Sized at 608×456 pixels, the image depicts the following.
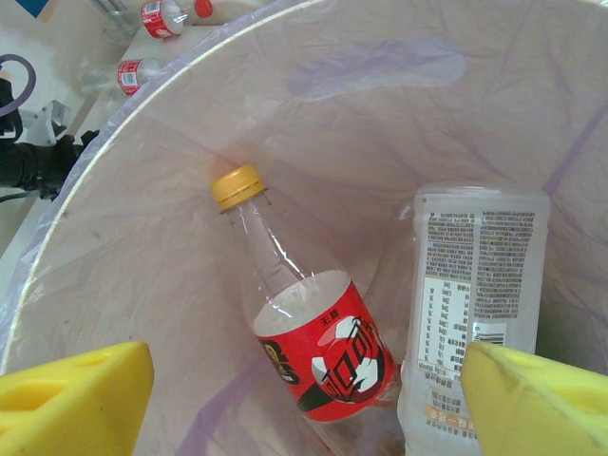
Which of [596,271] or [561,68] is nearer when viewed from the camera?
[561,68]

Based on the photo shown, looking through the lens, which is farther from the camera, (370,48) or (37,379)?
(370,48)

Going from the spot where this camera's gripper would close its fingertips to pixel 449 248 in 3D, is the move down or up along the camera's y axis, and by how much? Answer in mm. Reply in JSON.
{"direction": "up", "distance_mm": 23}

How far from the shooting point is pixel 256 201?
22.2cm

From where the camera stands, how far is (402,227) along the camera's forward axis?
0.906ft

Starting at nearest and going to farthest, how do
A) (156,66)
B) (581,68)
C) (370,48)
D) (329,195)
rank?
1. (581,68)
2. (370,48)
3. (329,195)
4. (156,66)

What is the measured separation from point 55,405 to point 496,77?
0.182 meters

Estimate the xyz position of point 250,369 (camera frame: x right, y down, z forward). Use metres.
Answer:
(-0.041, 0.113, 0.298)

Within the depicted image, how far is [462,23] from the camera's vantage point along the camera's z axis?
0.144 metres

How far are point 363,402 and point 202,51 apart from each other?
0.673 ft

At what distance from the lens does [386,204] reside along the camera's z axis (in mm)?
293

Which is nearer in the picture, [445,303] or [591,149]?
[591,149]

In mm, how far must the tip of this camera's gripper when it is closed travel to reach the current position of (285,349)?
123

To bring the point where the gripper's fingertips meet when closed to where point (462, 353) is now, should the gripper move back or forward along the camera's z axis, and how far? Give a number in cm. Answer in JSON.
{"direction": "forward", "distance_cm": 8.8}

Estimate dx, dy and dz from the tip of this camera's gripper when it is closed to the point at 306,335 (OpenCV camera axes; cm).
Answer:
(0.1, 2.6, 11.3)

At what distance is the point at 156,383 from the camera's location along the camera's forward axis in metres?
0.214

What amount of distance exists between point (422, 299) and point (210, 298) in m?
0.142

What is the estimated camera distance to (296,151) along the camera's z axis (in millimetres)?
245

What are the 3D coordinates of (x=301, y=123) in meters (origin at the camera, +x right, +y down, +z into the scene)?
(0.000, -0.063, 0.228)

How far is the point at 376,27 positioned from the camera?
16.9 centimetres

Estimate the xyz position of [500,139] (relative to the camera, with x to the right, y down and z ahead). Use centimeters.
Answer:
(9.9, -4.5, 18.6)

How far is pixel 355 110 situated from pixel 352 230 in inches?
5.48

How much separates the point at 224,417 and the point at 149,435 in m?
0.062

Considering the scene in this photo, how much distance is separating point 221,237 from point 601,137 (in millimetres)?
209

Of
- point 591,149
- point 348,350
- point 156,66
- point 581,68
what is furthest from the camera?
point 156,66

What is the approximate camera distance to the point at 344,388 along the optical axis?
0.693 feet

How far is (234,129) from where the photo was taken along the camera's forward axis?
0.210 metres
